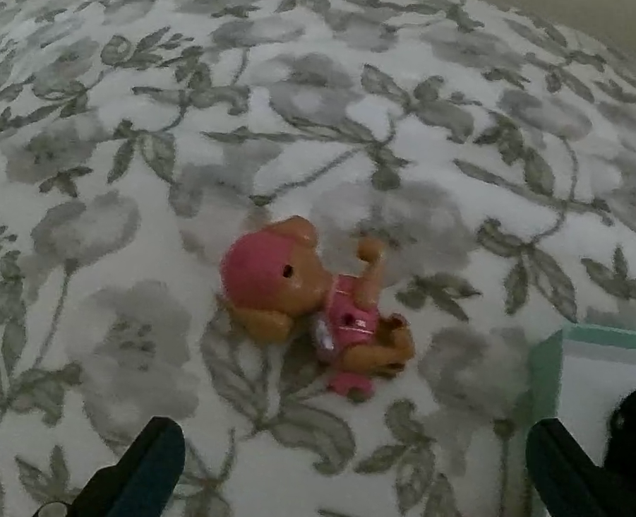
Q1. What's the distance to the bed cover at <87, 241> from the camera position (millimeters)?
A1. It's roughly 201 mm from the lens.

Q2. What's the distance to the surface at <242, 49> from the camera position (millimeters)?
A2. It's roughly 272 mm from the lens.

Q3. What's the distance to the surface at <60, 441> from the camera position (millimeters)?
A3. It's roughly 153 mm from the lens.

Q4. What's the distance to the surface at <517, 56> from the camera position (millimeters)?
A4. It's roughly 281 mm from the lens.

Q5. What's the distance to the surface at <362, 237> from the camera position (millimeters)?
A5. It's roughly 201 mm from the lens.

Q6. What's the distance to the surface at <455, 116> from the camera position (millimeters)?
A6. It's roughly 234 mm from the lens.

